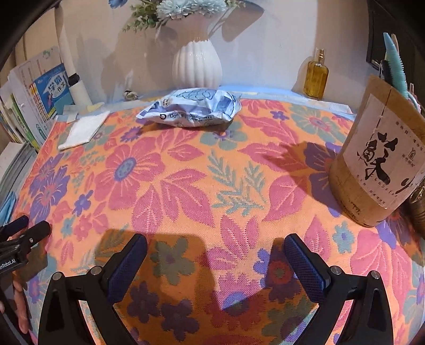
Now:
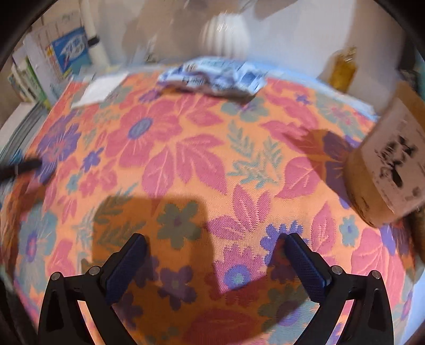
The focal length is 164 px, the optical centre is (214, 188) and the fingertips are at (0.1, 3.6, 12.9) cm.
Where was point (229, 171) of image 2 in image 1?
[214, 203]
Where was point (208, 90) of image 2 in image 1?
[186, 123]
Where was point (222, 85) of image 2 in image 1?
[198, 115]
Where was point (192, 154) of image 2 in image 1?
[177, 191]
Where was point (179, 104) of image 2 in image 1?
[159, 140]
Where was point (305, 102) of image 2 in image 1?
[282, 118]
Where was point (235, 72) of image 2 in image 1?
[209, 100]
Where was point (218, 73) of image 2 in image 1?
[193, 103]
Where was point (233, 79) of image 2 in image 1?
[208, 108]
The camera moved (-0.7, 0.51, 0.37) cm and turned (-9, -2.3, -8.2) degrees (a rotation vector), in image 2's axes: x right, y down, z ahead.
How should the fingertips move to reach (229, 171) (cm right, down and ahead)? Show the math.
Same point in image 1: (214, 203)
Lens distortion: small
Corrected for the turn = (214, 203) rotated by (9, 2.3, 8.2) degrees = (220, 178)
Disparity in x = 220 - 229 = -9 px, too small to triangulate
Depth by eye ≈ 13.4 cm
Right of the camera = (x - centre x) · depth / focal length = (229 - 214) · 13.4 / 164 = 1.2 cm
Down from the camera = (y - centre y) · depth / focal length = (171 - 188) · 13.4 / 164 = -1.4 cm
Offset = (right, down, depth) - fingertips = (1.2, -1.4, 13.4) - (0.1, 3.6, 12.9) = (1.1, -5.0, 0.5) cm
Between the fingers? no
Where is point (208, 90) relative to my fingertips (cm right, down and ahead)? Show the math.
Same point in image 1: (186, 123)
Lens distortion: too large to triangulate
Depth by eye ≈ 18.1 cm
Right of the camera ≈ -0.7 cm
Down from the camera ≈ -12.3 cm
Offset = (right, down, depth) - fingertips = (-0.7, -12.3, 18.1) - (0.1, 3.6, 12.9) = (-0.8, -15.9, 5.2) cm
Between the fingers? no
